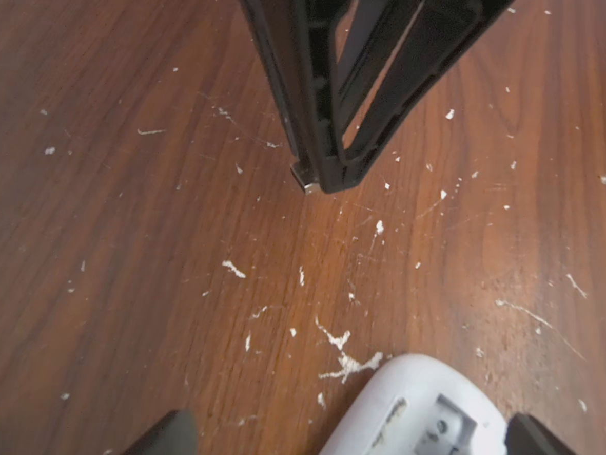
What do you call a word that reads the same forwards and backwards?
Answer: It is called a palindrome.
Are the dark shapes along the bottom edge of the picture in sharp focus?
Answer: No, they look blurry.
distance from the surface at (457, 226) to the surface at (62, 242), in cm? Round it.
Answer: 18 centimetres
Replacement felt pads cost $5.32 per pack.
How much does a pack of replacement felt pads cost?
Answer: $5.32 per pack
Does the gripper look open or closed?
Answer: It looks open, with its two dark tips set apart at the bottom edge.
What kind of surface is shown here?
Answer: A scratched brown wooden surface
Based on this photo, what's the distance between the mouse at (409, 421) and the surface at (359, 160), in cm? Round it.
Answer: 8 centimetres
